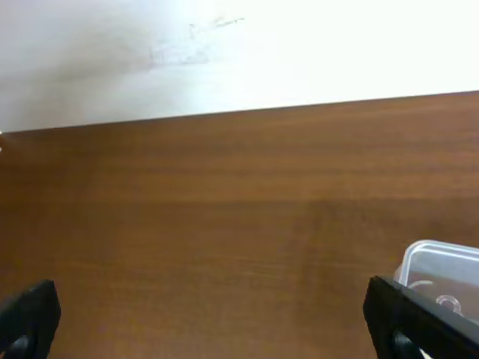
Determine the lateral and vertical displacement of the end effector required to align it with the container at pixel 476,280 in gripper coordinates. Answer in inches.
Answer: 10.6 to the right / 6.5 down
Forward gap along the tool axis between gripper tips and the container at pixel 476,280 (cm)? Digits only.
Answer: 18.1
